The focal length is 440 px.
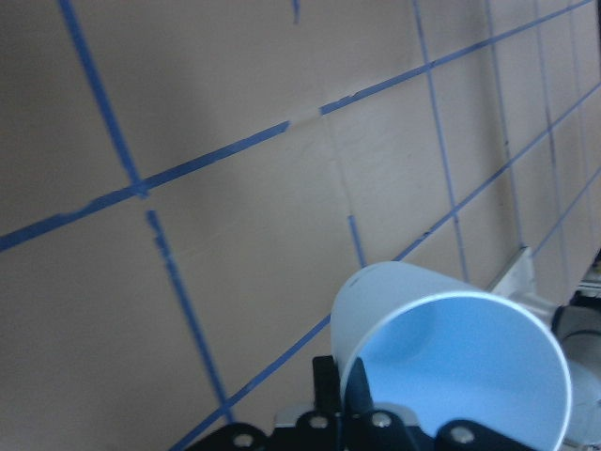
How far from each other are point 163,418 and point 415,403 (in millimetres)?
293

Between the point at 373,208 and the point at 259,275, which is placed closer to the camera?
the point at 259,275

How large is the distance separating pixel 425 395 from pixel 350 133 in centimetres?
41.9

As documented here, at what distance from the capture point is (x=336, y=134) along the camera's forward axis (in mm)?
545

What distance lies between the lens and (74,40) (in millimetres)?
340

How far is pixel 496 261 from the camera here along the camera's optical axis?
0.874m

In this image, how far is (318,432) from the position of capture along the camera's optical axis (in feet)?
0.356

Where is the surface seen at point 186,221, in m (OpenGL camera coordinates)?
(-0.110, 0.006, -0.410)

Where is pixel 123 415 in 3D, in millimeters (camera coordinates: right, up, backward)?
(-155, -163, -376)

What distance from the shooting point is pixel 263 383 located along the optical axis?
0.478m

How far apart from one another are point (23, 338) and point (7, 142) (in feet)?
0.474

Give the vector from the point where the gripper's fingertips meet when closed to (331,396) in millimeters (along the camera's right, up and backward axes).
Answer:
(-4, 7, 32)

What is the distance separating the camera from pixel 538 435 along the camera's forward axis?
0.480 ft

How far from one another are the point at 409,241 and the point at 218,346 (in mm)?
350

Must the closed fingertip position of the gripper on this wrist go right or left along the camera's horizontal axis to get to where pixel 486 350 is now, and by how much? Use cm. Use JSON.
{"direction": "right", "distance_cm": 6.1}

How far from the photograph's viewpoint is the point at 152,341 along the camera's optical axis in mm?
391

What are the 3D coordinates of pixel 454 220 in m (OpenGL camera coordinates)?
(0.261, 0.012, -0.753)

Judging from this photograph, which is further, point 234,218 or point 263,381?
point 263,381

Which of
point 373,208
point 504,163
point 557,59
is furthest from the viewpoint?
point 557,59

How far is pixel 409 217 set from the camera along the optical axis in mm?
661

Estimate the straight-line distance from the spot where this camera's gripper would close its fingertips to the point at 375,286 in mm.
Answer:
39

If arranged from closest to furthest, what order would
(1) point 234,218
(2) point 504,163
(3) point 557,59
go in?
(1) point 234,218, (2) point 504,163, (3) point 557,59

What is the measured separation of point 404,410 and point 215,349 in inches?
13.43

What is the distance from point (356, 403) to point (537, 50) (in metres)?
1.088

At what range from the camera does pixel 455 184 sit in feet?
2.465

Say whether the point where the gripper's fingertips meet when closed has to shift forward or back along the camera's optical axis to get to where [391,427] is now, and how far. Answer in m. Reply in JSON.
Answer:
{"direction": "back", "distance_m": 0.050}
